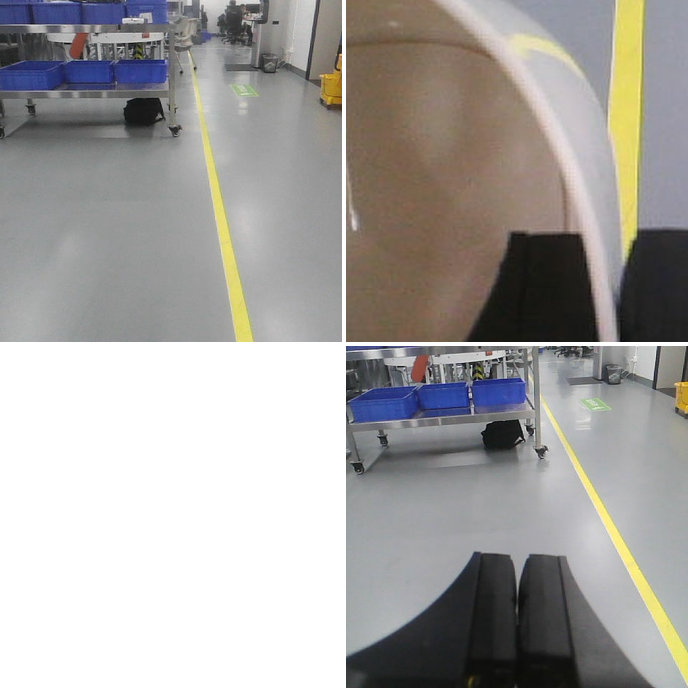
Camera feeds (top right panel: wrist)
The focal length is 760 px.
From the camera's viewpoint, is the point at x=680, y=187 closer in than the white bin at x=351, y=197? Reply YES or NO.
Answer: NO
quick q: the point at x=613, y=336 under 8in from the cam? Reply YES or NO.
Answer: YES
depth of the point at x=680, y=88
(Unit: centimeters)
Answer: 131.7cm
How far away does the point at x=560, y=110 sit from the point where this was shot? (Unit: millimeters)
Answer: 112mm
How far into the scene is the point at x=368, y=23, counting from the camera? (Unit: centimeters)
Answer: 17.8cm
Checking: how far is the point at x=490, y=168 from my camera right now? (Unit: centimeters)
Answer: 20.1cm
